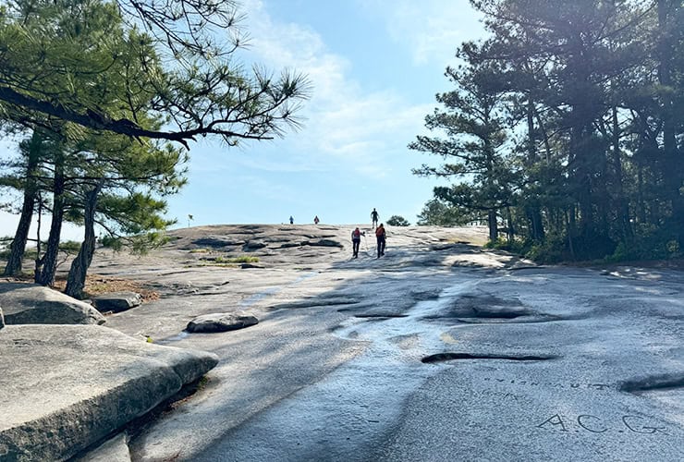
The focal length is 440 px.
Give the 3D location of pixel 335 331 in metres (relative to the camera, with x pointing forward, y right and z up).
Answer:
(6.46, -0.09, -1.46)

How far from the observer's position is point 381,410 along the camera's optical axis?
11.3 ft

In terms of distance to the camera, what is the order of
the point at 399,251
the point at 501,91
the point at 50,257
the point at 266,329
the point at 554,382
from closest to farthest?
the point at 554,382 → the point at 266,329 → the point at 50,257 → the point at 501,91 → the point at 399,251

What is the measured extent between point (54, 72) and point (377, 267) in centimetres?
1424

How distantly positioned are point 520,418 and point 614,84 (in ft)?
64.1

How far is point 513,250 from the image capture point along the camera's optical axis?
23.4 metres

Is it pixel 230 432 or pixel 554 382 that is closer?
pixel 230 432

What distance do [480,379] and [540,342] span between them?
1601mm

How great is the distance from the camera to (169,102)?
528 cm

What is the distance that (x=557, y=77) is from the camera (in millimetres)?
18391

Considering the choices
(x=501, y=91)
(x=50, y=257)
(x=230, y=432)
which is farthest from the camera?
(x=501, y=91)

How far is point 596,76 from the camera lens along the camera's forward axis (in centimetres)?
1822

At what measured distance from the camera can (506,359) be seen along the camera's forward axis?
4.65m

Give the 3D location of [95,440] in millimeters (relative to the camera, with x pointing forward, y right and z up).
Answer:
(2975, -1656, -1407)

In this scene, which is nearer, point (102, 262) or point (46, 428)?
point (46, 428)

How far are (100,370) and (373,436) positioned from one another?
2248 millimetres

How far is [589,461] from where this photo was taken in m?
2.64

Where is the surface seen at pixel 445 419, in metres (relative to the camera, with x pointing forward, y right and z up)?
(3.28, 0.76, -1.40)

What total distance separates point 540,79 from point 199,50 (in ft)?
55.7

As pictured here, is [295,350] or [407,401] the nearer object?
[407,401]

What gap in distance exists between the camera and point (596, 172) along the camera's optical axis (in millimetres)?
18016

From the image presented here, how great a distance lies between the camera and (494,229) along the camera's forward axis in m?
28.2

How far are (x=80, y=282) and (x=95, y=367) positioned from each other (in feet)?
29.4
